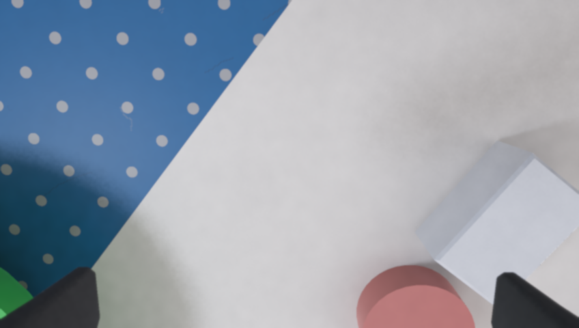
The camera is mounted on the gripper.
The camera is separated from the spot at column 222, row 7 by 18.5 centimetres.
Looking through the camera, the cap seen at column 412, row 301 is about 18.9 centimetres away.
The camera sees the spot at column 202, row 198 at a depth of 20.4 centimetres.
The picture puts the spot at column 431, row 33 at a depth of 18.4 centimetres.
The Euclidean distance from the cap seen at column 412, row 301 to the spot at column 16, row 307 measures 16.5 centimetres.
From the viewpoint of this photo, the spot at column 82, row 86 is 19.4 centimetres away.
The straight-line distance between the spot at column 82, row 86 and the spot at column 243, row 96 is 7.5 centimetres.
